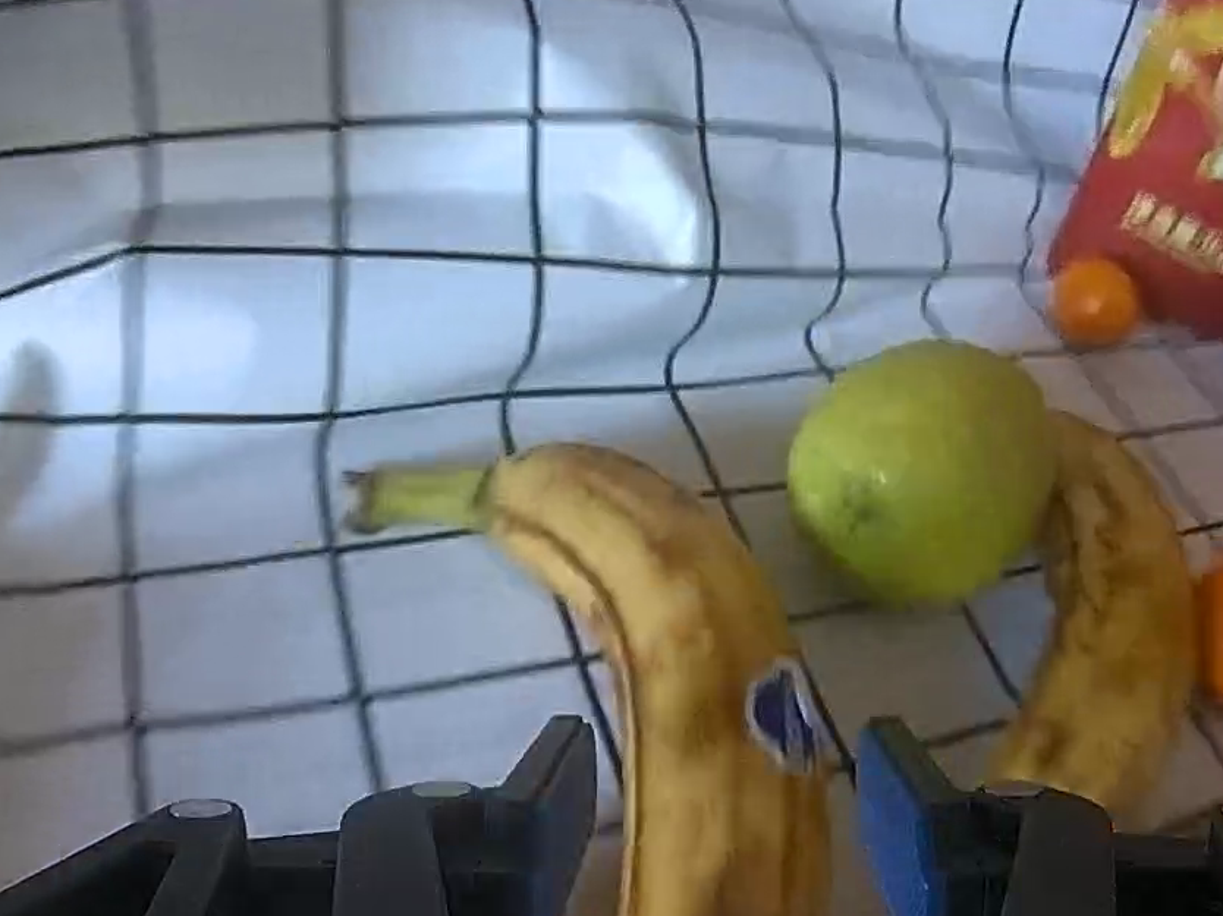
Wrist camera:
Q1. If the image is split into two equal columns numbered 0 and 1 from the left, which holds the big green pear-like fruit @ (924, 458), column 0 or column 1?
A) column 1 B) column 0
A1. A

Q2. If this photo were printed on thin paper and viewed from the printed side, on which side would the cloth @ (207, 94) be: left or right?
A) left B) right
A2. A

